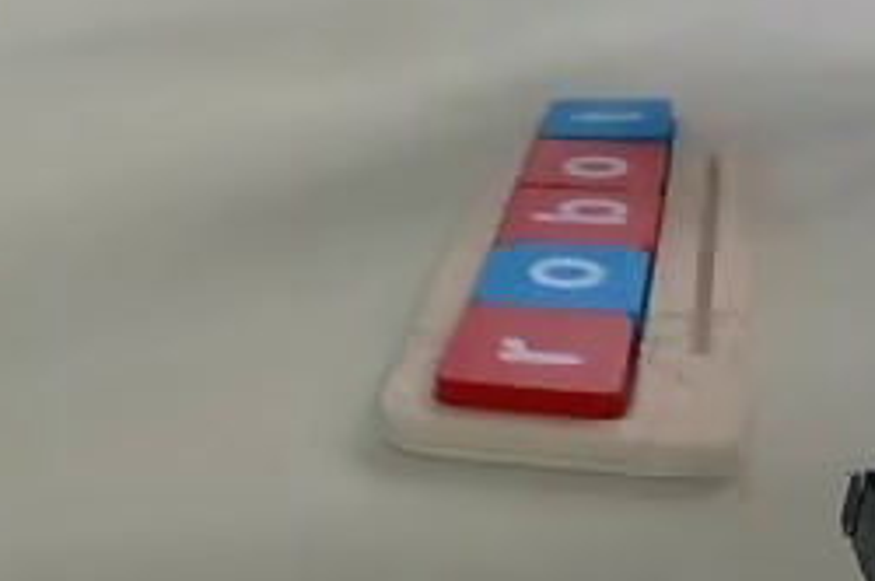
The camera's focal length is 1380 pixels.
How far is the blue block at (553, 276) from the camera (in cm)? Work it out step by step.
Actual size ≈ 3.2 cm
Edge pixels: (485, 271), (649, 284)
Size in pixels = sqrt((649 - 485)^2 + (284 - 271)^2) = 165 px
Depth = focal length * actual size / size in pixels = 1380 * 3.2 / 165 = 26.8 cm
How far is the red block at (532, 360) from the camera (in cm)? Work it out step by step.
Actual size ≈ 3.3 cm
Edge pixels: (445, 353), (633, 369)
Size in pixels = sqrt((633 - 445)^2 + (369 - 353)^2) = 189 px
Depth = focal length * actual size / size in pixels = 1380 * 3.3 / 189 = 24.1 cm
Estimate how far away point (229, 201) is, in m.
0.349
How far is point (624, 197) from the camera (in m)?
0.309
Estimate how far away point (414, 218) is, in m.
0.332
